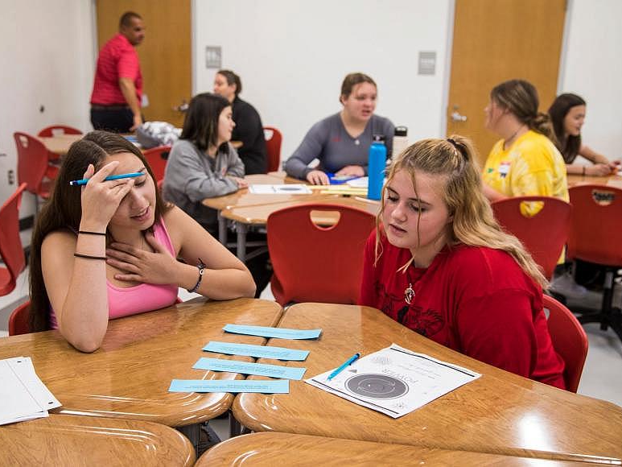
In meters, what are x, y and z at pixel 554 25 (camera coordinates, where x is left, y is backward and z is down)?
(-2.27, -5.77, -1.94)

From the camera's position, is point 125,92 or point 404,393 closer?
point 404,393

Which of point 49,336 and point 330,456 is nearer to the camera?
point 330,456

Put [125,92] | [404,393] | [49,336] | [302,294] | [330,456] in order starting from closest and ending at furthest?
[330,456] < [404,393] < [49,336] < [302,294] < [125,92]

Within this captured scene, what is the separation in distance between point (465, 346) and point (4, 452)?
3.31 ft

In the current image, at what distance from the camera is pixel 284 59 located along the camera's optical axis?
621 cm

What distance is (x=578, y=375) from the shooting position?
1.46 m

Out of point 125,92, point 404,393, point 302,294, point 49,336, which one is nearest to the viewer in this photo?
point 404,393

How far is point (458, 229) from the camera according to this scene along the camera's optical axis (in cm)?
154

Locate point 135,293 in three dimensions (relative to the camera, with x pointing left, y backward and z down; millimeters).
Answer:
(449, -1587, 154)

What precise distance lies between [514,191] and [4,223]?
2262 millimetres

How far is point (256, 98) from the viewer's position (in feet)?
20.8

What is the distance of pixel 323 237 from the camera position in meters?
2.30

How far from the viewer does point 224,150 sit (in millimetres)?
3286

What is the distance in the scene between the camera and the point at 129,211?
1567 millimetres

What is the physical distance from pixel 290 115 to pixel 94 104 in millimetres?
1886

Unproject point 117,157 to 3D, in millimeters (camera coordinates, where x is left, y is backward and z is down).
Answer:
(487, -1563, -192)

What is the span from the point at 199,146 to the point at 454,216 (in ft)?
6.06

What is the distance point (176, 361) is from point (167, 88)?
5.51 m

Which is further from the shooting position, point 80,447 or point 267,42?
point 267,42

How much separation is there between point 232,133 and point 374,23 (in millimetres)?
2249

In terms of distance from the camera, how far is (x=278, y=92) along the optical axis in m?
6.29

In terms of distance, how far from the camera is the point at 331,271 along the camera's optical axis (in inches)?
92.5
